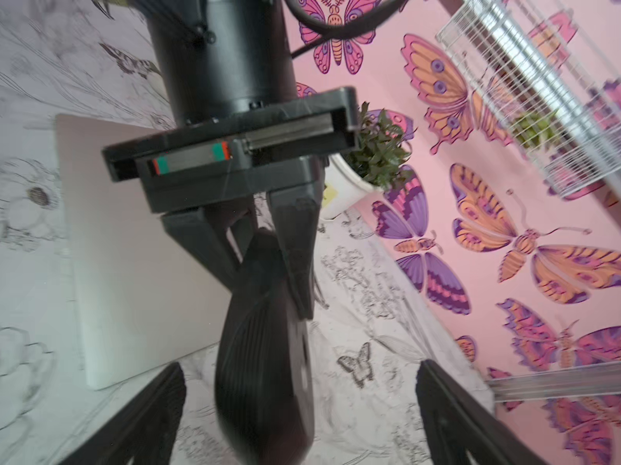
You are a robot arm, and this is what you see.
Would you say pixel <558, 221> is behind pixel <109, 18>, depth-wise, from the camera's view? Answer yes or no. Yes
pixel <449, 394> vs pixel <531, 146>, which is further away Pixel <531, 146>
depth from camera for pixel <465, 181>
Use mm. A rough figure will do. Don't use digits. Five hundred sixty-four millimetres
